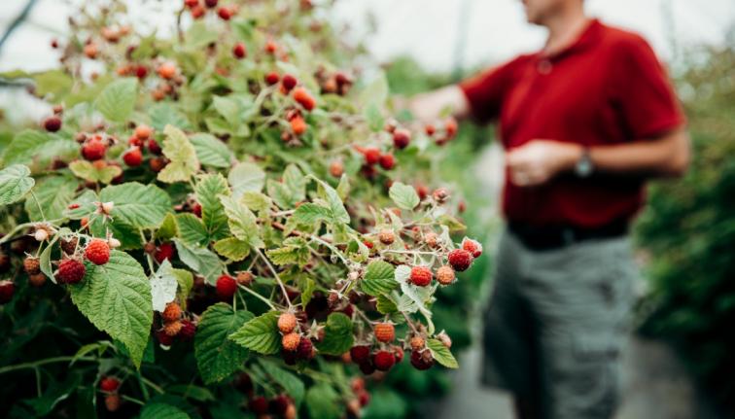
Query: Report the depth value at the black belt seen at (x=564, y=233). Reply in plain English.
Result: The estimated depth of the black belt seen at (x=564, y=233) from the camera is 1.84m.
Query: which one closer to camera, the red polo shirt seen at (x=578, y=114) or the point at (x=158, y=52)? Reply in plain English.
Result: Of the red polo shirt seen at (x=578, y=114) and the point at (x=158, y=52), the one in front from the camera's view is the point at (x=158, y=52).
Query: Tell me the distance from the camera to the point at (x=637, y=53). Reply in plain English.
Result: The estimated depth of the point at (x=637, y=53) from the camera is 1.70m.
